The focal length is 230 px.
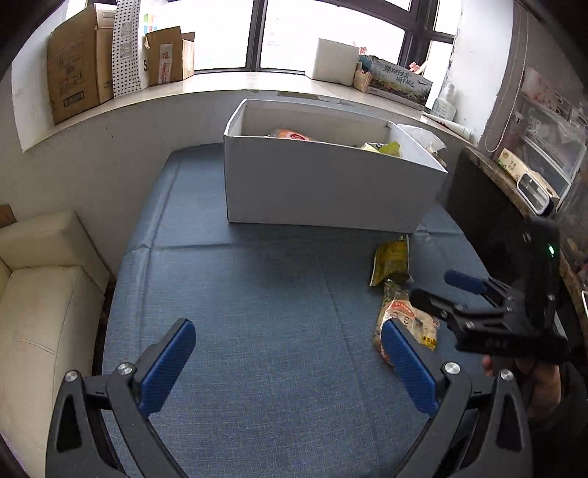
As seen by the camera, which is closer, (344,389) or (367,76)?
(344,389)

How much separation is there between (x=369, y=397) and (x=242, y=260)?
197 mm

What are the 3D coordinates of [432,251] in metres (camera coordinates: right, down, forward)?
(0.226, -0.006, 0.307)

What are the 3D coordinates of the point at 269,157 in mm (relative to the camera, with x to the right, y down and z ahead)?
(-21, -101, 221)

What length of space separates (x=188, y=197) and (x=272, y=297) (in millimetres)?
208

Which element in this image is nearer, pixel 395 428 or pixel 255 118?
pixel 395 428

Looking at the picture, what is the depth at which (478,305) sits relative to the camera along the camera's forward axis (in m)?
0.247

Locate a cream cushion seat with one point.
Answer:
(40,294)

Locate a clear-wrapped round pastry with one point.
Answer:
[408,324]

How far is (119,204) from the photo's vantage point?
485 millimetres

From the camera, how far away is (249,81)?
1.483 ft

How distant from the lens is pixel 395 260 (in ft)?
0.795

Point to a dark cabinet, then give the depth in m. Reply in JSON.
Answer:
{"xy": [474, 199], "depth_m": 0.710}

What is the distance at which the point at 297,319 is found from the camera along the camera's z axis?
21.6cm

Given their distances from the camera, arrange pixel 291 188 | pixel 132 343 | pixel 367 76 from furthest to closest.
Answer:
pixel 367 76 > pixel 291 188 > pixel 132 343

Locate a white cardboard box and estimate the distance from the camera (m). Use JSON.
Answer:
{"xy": [331, 188], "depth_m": 0.255}

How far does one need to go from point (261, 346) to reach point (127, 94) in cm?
79.2

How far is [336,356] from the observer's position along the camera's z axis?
195mm

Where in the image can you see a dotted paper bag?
(127, 48)

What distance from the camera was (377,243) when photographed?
30.0cm

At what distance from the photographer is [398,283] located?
254 mm

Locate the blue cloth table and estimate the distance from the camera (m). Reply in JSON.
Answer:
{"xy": [257, 313], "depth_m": 0.214}

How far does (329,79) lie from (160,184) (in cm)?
71.3
